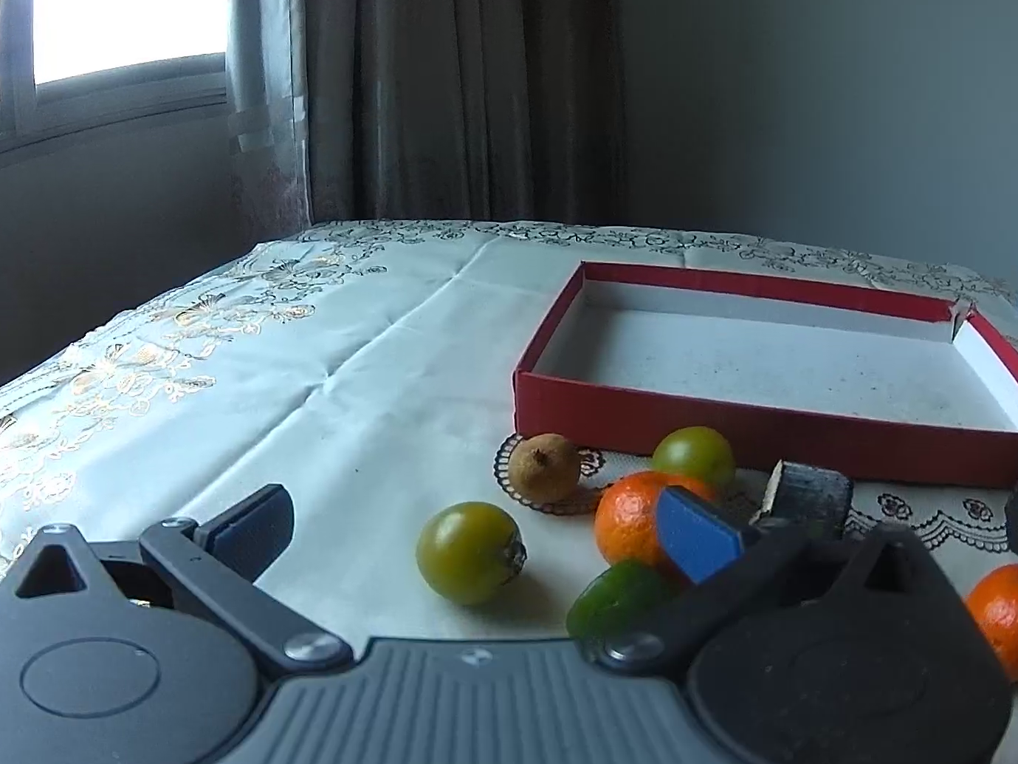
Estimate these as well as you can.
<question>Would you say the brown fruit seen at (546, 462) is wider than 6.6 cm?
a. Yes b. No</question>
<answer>b</answer>
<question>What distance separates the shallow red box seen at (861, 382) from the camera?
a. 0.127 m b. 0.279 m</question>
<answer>b</answer>
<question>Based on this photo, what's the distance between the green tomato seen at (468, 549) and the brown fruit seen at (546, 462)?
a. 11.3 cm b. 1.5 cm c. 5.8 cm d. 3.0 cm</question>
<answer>c</answer>
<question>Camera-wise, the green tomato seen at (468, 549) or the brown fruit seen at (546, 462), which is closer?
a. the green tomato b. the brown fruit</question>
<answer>a</answer>
